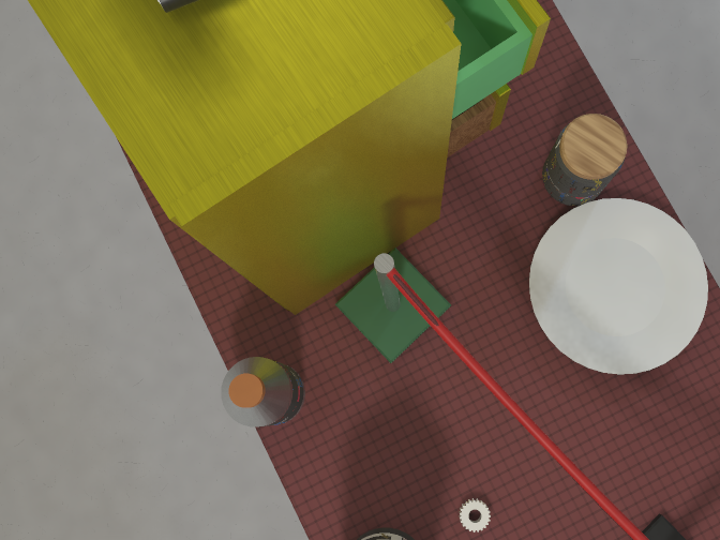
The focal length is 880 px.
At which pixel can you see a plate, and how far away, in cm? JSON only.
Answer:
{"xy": [618, 286], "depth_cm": 92.7}

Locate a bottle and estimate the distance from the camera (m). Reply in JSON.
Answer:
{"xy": [263, 392], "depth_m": 0.779}

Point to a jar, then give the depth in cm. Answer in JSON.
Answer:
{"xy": [584, 159], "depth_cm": 83.5}

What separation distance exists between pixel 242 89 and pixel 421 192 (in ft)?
1.01

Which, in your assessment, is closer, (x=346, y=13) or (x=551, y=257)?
(x=346, y=13)

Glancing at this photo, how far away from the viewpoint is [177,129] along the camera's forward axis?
0.50 m

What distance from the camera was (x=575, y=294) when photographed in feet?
3.05

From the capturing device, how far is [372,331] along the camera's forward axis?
926 mm

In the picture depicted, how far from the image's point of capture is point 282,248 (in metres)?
0.66

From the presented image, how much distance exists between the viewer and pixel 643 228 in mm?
929

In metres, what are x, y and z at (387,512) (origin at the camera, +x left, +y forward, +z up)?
(-0.028, 0.910, -0.251)

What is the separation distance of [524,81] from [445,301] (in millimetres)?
264

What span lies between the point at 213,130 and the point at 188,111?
18 mm

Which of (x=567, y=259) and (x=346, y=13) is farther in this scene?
(x=567, y=259)

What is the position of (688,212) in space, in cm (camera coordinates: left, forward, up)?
(-66.5, 175.8, 11.6)

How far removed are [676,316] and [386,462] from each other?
341 millimetres

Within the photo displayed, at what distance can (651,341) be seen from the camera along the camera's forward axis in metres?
0.91

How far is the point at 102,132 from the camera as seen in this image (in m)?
1.86

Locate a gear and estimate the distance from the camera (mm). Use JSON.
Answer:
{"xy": [480, 521], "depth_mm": 886}

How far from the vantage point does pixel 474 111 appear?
0.76 metres
